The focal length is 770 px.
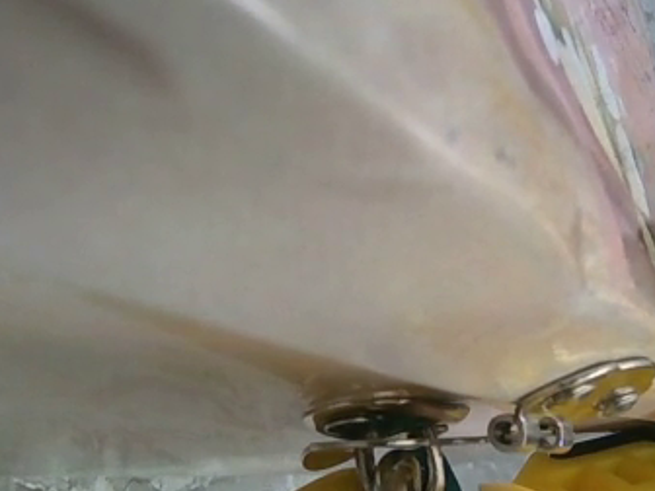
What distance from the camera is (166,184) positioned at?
0.161ft

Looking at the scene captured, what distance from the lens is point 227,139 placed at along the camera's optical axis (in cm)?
4.8

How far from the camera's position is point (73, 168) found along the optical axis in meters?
0.047

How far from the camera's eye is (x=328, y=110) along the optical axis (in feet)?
0.155

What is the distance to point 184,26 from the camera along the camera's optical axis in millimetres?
43

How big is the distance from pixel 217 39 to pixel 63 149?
11 millimetres

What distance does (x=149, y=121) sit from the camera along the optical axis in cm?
4.6

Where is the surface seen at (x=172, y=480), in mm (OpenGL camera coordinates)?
(-35, -54, -181)

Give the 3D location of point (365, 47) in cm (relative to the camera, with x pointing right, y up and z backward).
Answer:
(0.2, 1.2, -4.8)

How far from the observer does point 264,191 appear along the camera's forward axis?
51mm

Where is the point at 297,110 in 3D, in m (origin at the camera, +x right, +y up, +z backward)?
(-0.002, 0.008, -0.047)

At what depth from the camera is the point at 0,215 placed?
4.9 centimetres

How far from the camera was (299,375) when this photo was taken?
0.069 metres
